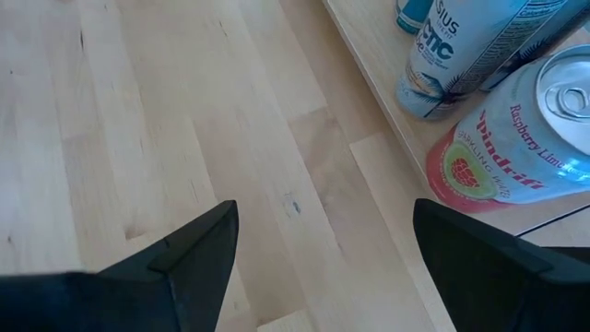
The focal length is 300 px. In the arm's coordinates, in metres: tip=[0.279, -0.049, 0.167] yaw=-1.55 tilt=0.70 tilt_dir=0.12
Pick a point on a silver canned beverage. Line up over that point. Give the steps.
Silver canned beverage: pixel (509, 160)
Where the gripper would land: (322, 250)
Offset right in the picture ≈ 0.090 m
Offset up in the picture ≈ 0.032 m
Picture right, in the arm's axes = (cos(yaw), sin(yaw)) = (cos(-1.55), sin(-1.55)) = (0.021, -1.000)
Picture up, in the arm's axes = (-sin(yaw), cos(yaw)) = (1.000, 0.021)
Move = offset right × picture right + offset up × picture up = 0.090 × (0.021, -1.000) + 0.032 × (1.000, 0.021) = (0.034, -0.089) m
Goal = tip + move = (0.279, -0.049) + (0.034, -0.089) = (0.313, -0.138) m
Distance to move = √(0.034² + (-0.089)²) = 0.095 m
Lined up to begin with (within 0.02 m)? 0.095 ≥ 0.02, so no
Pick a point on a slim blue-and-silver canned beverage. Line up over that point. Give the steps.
Slim blue-and-silver canned beverage: pixel (474, 32)
Where the gripper would land: (322, 250)
Offset right in the picture ≈ 0.082 m
Offset up in the picture ≈ 0.100 m
Picture right, in the arm's axes = (cos(yaw), sin(yaw)) = (cos(-1.55), sin(-1.55)) = (0.021, -1.000)
Picture up, in the arm's axes = (-sin(yaw), cos(yaw)) = (1.000, 0.021)
Move = offset right × picture right + offset up × picture up = 0.082 × (0.021, -1.000) + 0.100 × (1.000, 0.021) = (0.102, -0.080) m
Goal = tip + move = (0.279, -0.049) + (0.102, -0.080) = (0.381, -0.129) m
Distance to move = √(0.102² + (-0.080)²) = 0.130 m
Lined up to begin with (within 0.02 m)? 0.130 ≥ 0.02, so no
